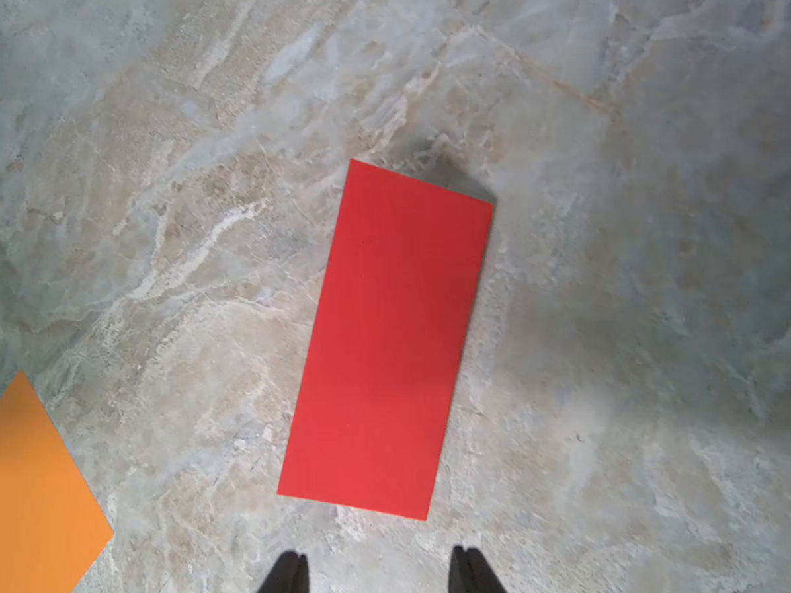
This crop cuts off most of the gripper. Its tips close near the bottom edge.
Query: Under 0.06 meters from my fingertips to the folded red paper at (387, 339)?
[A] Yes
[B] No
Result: B
